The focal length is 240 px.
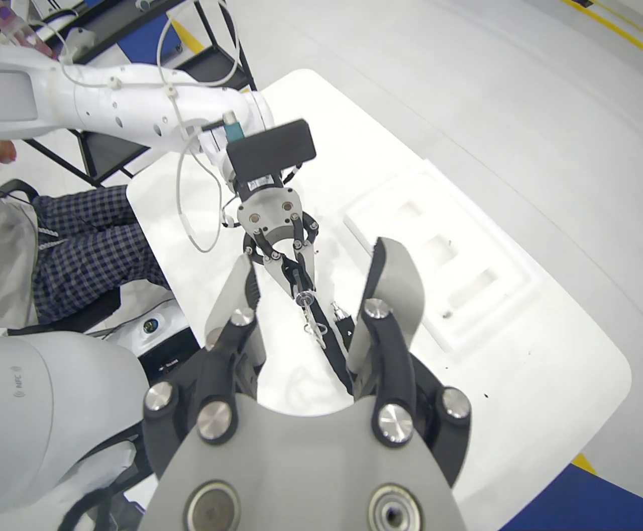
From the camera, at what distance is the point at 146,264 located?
0.669 meters

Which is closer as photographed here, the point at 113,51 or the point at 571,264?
the point at 571,264

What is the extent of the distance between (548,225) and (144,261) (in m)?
1.642

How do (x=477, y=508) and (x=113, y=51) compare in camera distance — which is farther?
(x=113, y=51)

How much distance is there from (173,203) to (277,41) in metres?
1.740

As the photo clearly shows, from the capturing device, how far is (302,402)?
406 millimetres

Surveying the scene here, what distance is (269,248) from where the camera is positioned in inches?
10.19

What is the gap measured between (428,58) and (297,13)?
1065mm

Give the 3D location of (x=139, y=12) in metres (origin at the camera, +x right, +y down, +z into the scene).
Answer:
(-0.540, -0.749, 0.659)

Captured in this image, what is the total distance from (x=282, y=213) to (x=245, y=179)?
0.083 m

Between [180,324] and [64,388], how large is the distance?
0.430 metres

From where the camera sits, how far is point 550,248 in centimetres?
103.2

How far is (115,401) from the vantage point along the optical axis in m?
0.344

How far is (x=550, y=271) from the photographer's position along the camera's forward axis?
100.1 cm

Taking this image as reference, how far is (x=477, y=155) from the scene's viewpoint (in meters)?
1.220

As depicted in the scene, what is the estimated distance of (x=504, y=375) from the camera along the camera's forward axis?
379 millimetres

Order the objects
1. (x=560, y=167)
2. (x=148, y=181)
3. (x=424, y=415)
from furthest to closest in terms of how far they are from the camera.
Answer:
(x=560, y=167) → (x=148, y=181) → (x=424, y=415)

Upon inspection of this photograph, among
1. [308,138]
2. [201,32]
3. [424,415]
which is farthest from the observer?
[201,32]

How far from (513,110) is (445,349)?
5.287ft

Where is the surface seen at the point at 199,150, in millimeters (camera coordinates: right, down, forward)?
(-158, -142, 320)

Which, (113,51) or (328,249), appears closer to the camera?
(328,249)

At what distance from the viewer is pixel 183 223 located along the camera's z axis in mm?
538

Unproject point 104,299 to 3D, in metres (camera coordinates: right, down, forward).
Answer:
(-0.614, 0.128, 0.673)
